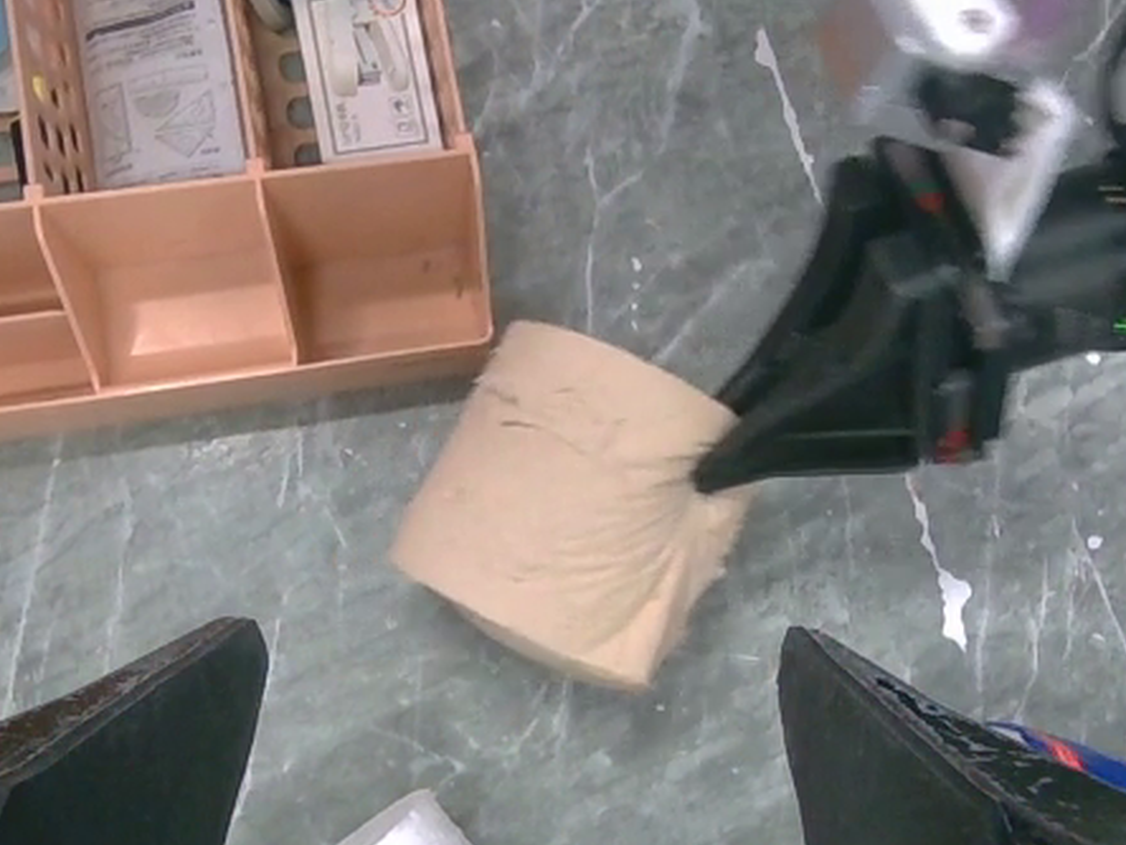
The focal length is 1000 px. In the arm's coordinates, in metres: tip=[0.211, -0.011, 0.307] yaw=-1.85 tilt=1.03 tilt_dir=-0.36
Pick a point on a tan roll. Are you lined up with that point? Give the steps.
Tan roll: at (556, 518)
Where the gripper would land if lowered vertically: (479, 672)
Gap right in the image ≈ 0.022 m
Gap up in the image ≈ 0.052 m
Image right, in the arm's axes = (cos(yaw), sin(yaw)) = (cos(-1.85), sin(-1.85)) = (-0.276, -0.961)
Image up, in the arm's axes = (-sin(yaw), cos(yaw)) = (0.961, -0.276)
Move = gap right × image right + gap up × image up = 0.022 × (-0.276, -0.961) + 0.052 × (0.961, -0.276) = (0.044, -0.035) m
New position = tip + move = (0.211, -0.011) + (0.044, -0.035) = (0.255, -0.046) m
Distance to move = √(0.044² + (-0.035)²) = 0.056 m
Lined up (within 0.02 m)? 0.056 ≥ 0.02, so no
